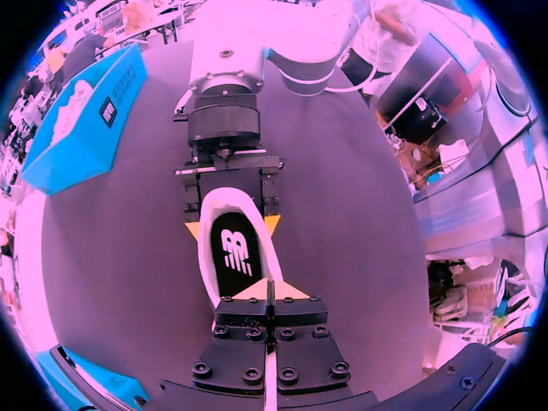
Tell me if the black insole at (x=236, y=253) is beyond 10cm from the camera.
yes
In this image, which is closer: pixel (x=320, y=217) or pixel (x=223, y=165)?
pixel (x=223, y=165)
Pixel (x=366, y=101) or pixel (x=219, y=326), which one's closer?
pixel (x=219, y=326)
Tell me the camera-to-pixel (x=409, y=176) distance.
136.8cm
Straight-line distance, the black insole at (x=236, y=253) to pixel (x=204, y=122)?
15.2cm
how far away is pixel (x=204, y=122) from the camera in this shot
12.5cm
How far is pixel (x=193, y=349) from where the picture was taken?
19.3cm
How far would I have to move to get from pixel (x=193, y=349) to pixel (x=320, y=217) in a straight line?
29.5cm
